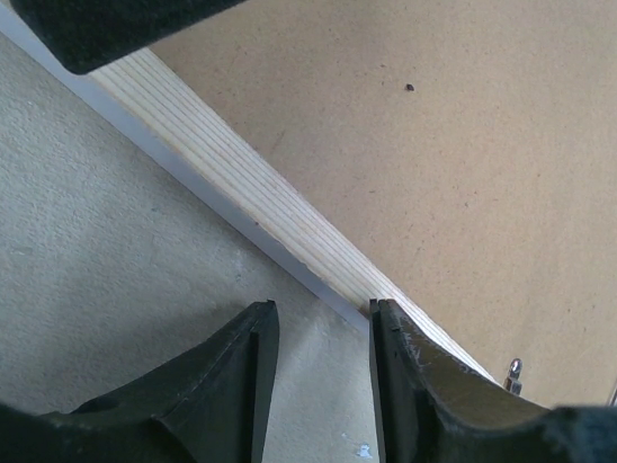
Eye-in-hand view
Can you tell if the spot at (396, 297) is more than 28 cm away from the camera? no
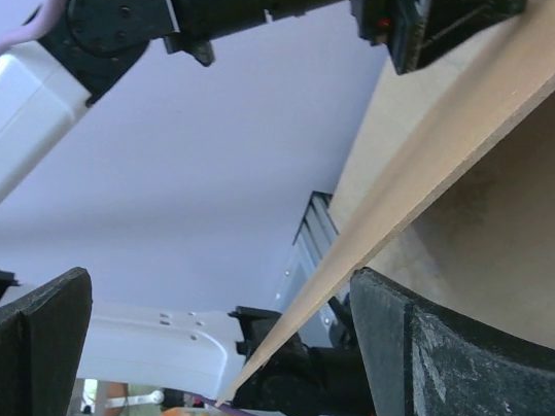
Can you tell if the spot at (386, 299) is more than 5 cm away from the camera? yes
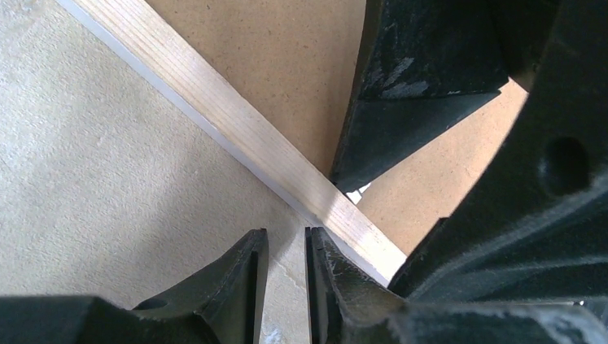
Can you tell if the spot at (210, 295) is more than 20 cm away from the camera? no
